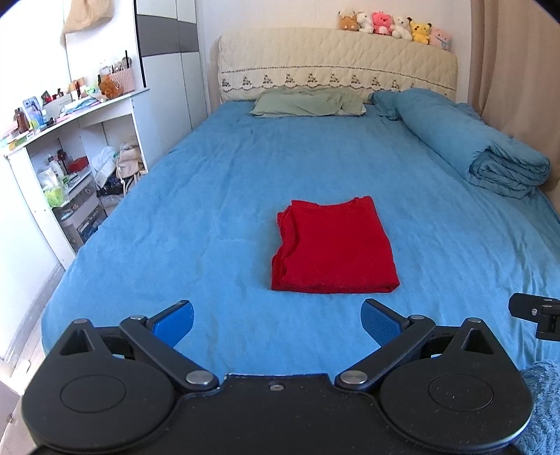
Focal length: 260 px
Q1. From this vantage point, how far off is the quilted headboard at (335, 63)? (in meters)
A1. 1.457

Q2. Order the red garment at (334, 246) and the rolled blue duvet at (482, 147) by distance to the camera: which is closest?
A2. red garment

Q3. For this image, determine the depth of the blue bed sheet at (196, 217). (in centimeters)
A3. 62.1

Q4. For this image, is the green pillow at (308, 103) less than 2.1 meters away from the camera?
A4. Yes

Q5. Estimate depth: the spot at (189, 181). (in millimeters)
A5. 765

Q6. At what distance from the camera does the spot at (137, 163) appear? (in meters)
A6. 1.063

